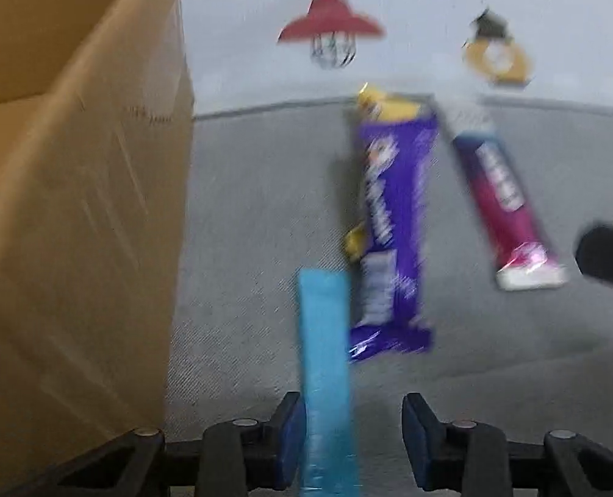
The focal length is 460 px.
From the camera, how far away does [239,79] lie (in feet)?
1.089

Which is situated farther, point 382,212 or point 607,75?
point 607,75

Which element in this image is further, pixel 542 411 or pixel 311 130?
pixel 311 130

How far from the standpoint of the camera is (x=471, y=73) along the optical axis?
13.02 inches

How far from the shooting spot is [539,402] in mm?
181

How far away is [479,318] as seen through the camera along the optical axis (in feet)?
0.691

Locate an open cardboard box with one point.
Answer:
(33, 192)

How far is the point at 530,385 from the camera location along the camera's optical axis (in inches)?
7.35

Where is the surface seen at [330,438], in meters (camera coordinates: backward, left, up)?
(-0.175, -0.009, -0.078)

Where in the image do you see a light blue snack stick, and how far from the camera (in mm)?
(326,381), 190 mm

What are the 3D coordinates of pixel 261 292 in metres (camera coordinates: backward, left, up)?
(-0.226, 0.023, -0.022)

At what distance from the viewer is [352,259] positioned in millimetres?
232

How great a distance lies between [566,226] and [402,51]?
0.190 metres

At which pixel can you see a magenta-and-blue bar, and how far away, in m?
(509, 204), 0.246 m

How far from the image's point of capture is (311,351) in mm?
199

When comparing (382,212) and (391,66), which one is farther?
(391,66)

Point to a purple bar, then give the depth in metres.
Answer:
(393, 229), 0.211 metres

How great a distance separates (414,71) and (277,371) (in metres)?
0.255

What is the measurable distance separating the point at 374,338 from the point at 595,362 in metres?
0.117

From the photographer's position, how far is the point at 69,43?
0.262 metres

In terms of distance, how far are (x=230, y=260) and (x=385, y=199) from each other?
8.7 cm
